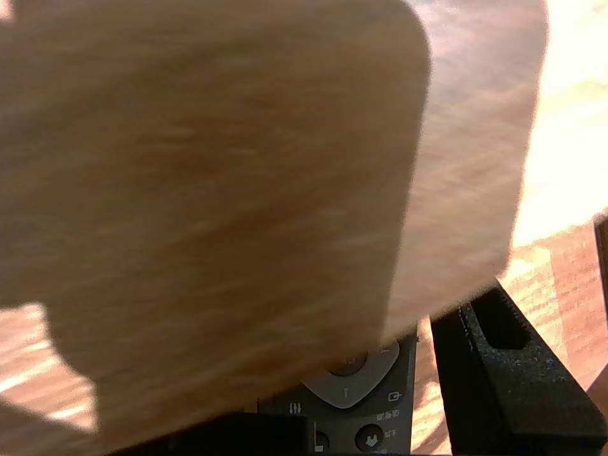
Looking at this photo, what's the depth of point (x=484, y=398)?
5.6 centimeters

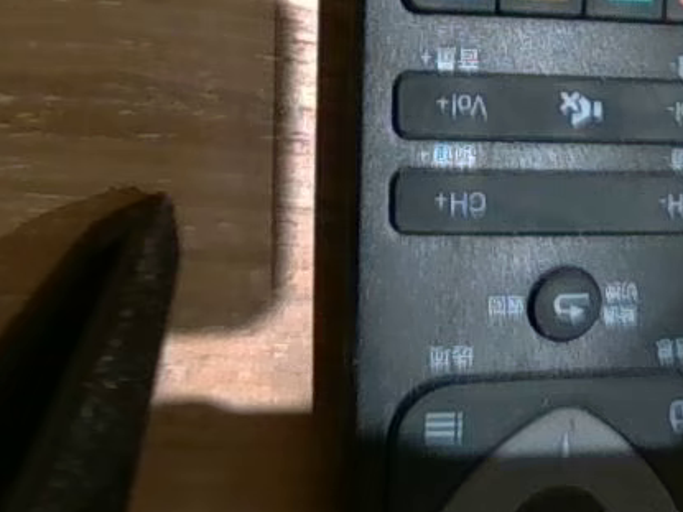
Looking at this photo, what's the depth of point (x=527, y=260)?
11.9 centimeters

